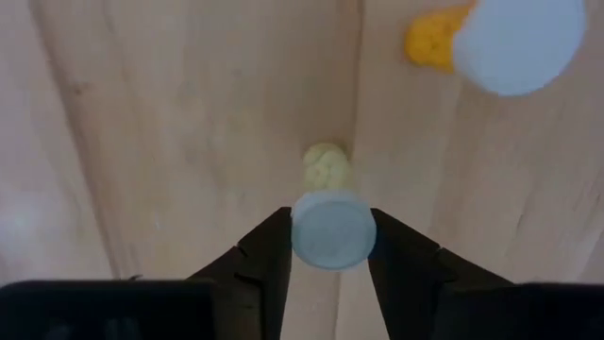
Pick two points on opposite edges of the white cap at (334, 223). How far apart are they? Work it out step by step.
Actual size ≈ 2.6 cm
Edges: (334, 191), (334, 269)
Apparent size = 269 - 191 = 78 px
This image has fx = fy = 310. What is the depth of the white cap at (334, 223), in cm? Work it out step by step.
Distance = focal length · actual size / apparent size = 310 · 2.6 / 78 = 10.3 cm
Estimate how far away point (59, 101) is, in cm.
14.5
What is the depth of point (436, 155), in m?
0.16
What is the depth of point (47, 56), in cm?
13.7
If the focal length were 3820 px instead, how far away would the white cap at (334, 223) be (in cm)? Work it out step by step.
Distance = focal length · actual size / apparent size = 3820 · 2.6 / 78 = 127.3 cm
